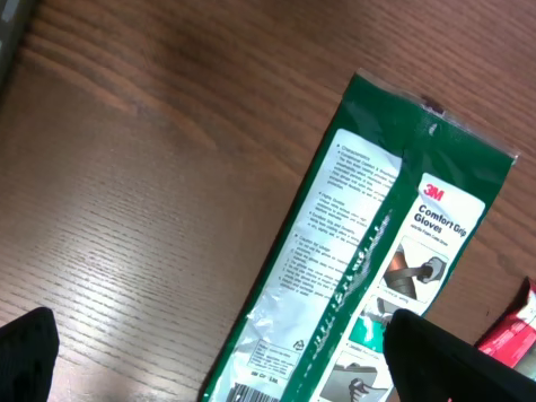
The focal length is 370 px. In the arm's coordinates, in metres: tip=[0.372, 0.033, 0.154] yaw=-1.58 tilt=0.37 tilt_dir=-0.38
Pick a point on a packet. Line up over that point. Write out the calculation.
Packet: pixel (404, 177)
Spot straight below the gripper: (184, 222)
Gap right in the picture ≈ 0.152 m
Gap up in the picture ≈ 0.032 m
Picture right, in the arm's axes = (cos(yaw), sin(yaw)) = (cos(-1.58), sin(-1.58)) = (-0.009, -1.000)
Picture up, in the arm's axes = (-sin(yaw), cos(yaw)) = (1.000, -0.009)
Move = gap right × picture right + gap up × picture up = 0.152 × (-0.009, -1.000) + 0.032 × (1.000, -0.009) = (0.031, -0.152) m
New position = tip + move = (0.372, 0.033) + (0.031, -0.152) = (0.403, -0.119) m
Distance to move = √(0.031² + (-0.152)²) = 0.155 m
Already lined up (within 0.02 m)? 0.155 ≥ 0.02, so no
